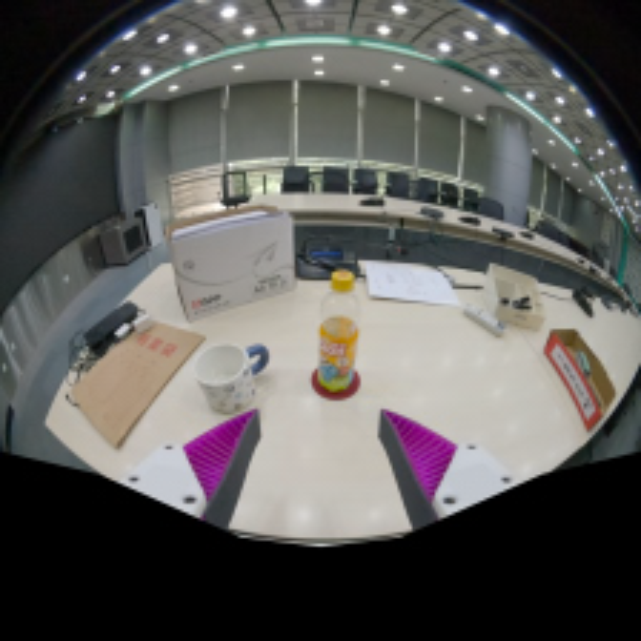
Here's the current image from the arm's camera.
<question>How far off is the point at [330, 384] from whoever took this picture?</question>
<answer>41.6 centimeters.</answer>
<question>Please report the distance between the lens and the point at [173, 253].</question>
<answer>47.9 centimeters.</answer>
<question>At what distance from the camera does the point at [442, 393] appear?</question>
<answer>42.6 centimeters.</answer>
<question>I'm trying to figure out how much farther back the point at [187, 147] is than the point at [296, 364]. Any idea?</question>
<answer>310.6 centimeters.</answer>
<question>distance from camera to the point at [527, 353]?</question>
<answer>50.0 centimeters.</answer>
<question>Tell me how far into the scene the point at [281, 339] sits, measured from the camera.</question>
<answer>54.8 centimeters.</answer>
